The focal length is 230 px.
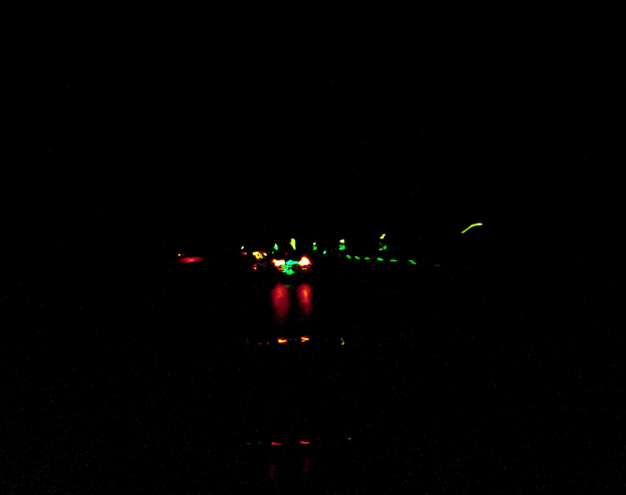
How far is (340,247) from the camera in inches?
973

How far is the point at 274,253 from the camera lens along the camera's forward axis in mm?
46036

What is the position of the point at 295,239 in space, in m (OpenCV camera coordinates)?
(-3.65, -1.03, 39.36)

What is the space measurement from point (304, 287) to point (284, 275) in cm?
113

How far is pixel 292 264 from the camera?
1107cm

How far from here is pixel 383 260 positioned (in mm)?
16225

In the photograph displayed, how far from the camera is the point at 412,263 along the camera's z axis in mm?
12613

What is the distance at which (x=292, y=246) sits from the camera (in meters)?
39.3

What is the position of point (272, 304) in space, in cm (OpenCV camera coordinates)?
(-136, 173, 705)

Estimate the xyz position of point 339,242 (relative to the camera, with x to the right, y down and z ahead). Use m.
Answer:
(2.34, -0.35, 24.70)

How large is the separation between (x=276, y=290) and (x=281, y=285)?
48.6 inches

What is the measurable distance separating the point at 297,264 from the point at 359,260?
9766 mm

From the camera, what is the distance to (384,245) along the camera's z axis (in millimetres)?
16905

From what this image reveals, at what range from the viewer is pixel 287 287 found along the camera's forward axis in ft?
35.0

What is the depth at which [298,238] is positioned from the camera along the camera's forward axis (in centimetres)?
3934
